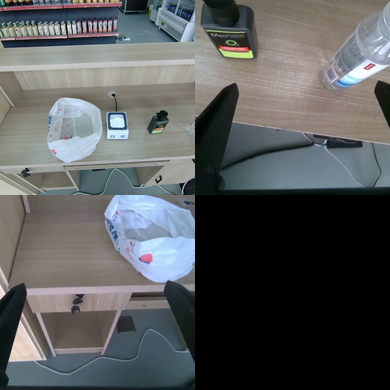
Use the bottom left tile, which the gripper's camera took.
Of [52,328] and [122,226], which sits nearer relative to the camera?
[122,226]

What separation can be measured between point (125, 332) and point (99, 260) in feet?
2.508

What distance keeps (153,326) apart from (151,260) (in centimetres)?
89.4

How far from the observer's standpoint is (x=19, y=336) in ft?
2.073

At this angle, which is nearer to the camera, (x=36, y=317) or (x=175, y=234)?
(x=175, y=234)

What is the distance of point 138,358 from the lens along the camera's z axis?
1064mm

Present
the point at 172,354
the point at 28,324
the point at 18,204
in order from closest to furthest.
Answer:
the point at 18,204 → the point at 28,324 → the point at 172,354

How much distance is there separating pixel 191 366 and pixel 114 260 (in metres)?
0.926

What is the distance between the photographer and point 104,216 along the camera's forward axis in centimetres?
61.6

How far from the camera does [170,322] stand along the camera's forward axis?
48.86 inches

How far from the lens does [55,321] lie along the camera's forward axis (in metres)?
0.950

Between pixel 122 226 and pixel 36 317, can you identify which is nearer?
pixel 122 226

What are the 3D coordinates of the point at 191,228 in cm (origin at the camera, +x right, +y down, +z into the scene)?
(25.9, -17.5, 52.2)

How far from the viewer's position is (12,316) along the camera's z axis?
0.102m

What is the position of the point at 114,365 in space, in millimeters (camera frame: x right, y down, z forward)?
(97, 417, 1018)

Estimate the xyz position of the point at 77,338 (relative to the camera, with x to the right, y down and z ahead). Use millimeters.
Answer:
(-106, 245, 942)

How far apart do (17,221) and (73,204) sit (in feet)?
0.761

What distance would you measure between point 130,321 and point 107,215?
821mm

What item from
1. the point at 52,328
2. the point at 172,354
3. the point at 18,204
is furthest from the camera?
the point at 172,354

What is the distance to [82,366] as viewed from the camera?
987 mm

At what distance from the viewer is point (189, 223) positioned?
53.1 cm

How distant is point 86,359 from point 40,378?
271mm

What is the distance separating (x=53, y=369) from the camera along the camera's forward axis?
3.130ft
